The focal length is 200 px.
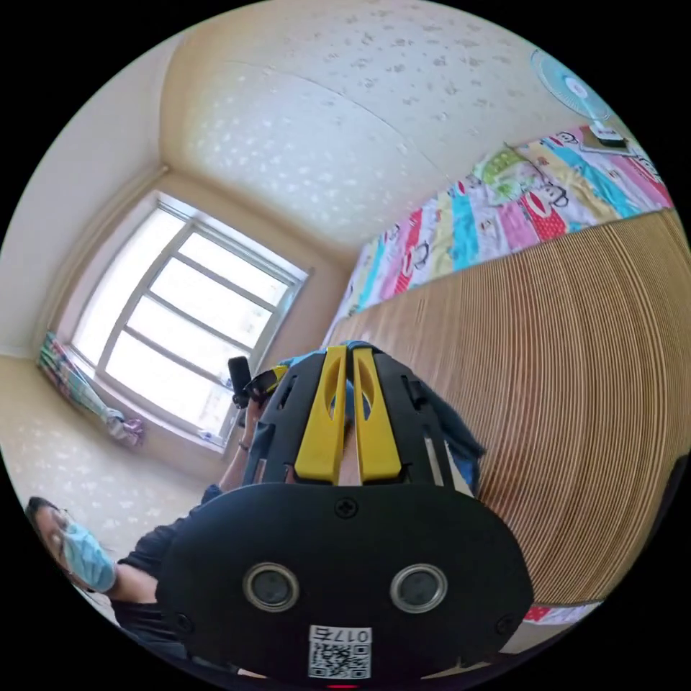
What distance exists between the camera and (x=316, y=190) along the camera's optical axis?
50.56 inches

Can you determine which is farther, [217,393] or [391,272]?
[217,393]

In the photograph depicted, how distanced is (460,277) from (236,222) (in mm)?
2043

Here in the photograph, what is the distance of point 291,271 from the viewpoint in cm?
191.0

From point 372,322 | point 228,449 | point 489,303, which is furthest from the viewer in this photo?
point 228,449

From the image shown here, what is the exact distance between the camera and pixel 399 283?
0.902 meters

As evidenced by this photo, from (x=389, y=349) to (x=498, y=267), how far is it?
1.523ft

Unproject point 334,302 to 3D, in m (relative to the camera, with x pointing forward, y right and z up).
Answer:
(1.953, -0.087, 0.497)

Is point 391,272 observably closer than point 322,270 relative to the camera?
Yes

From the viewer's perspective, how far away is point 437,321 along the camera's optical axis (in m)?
0.596

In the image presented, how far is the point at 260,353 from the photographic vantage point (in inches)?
69.00

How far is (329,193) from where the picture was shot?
128.4cm

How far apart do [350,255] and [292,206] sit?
2.349 feet

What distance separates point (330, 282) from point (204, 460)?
202.1 centimetres

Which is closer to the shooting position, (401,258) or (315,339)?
(401,258)

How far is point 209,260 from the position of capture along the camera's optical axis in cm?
168.3

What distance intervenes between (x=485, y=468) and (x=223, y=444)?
1851mm

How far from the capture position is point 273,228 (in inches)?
68.41

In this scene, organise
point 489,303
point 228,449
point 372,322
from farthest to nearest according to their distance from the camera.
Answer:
point 228,449
point 372,322
point 489,303

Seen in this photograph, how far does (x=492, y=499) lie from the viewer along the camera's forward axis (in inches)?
9.72

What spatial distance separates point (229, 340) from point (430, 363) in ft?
5.625

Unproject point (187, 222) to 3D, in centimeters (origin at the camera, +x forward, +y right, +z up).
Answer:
(153.6, -170.0, 142.1)

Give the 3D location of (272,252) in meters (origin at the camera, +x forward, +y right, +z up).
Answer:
(1.740, -0.681, 0.970)
